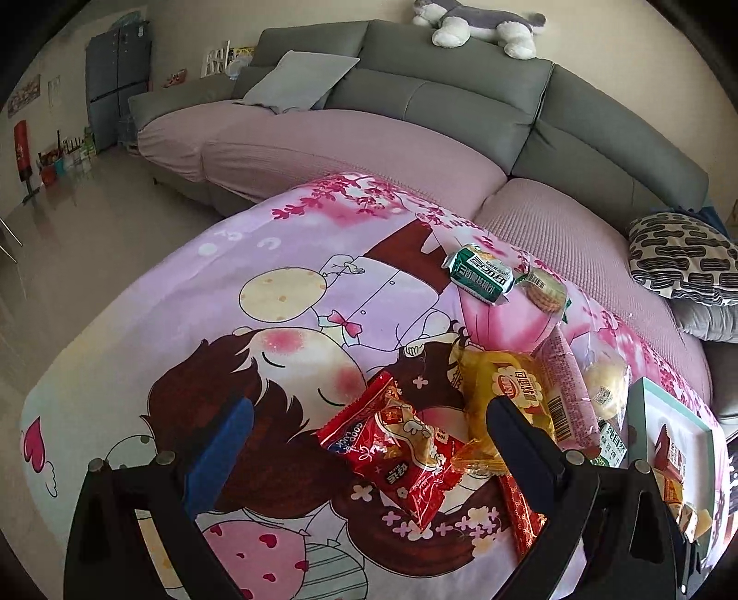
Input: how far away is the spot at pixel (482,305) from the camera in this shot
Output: 25.7 centimetres
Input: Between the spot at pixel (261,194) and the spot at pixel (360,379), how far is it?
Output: 57.6 centimetres
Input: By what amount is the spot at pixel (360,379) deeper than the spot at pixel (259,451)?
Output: 4.5 centimetres
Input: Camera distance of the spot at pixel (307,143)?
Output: 54.1 centimetres
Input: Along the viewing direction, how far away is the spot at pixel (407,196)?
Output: 38.1 centimetres
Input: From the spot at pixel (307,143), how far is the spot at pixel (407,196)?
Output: 33.1 centimetres
